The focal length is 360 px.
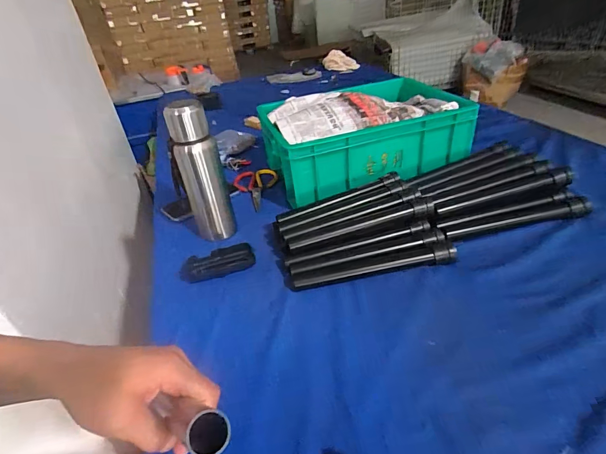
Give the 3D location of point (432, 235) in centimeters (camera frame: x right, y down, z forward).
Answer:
(20.6, 1.3, 57.8)

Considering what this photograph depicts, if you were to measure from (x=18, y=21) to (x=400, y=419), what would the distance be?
1.656 meters

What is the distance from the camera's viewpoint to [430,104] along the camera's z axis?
75.4 centimetres

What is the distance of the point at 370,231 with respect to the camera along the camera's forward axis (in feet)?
1.941

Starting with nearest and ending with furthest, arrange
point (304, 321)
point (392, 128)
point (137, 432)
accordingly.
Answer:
point (137, 432) → point (304, 321) → point (392, 128)

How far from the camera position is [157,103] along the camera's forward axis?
171.2 cm

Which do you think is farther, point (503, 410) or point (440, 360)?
point (440, 360)

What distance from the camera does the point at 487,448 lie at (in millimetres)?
344

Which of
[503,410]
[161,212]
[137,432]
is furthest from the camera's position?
[161,212]

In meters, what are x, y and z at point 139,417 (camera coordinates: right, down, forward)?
(-0.123, 0.143, 0.273)

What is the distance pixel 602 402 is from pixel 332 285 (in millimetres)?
323

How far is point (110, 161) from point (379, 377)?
162.5cm

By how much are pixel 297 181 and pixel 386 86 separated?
408 millimetres

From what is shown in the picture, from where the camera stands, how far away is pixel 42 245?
0.900 m

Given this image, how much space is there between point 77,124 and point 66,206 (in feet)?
2.687

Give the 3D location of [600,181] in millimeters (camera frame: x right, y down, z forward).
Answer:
(548, -84, 671)

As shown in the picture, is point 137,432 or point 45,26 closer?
point 137,432

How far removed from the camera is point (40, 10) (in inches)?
50.04

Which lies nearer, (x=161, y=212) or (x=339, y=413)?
(x=339, y=413)

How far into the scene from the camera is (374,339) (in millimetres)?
460

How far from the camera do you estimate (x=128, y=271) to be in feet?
3.940

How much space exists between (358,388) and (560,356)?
0.229m

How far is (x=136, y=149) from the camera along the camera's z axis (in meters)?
1.747
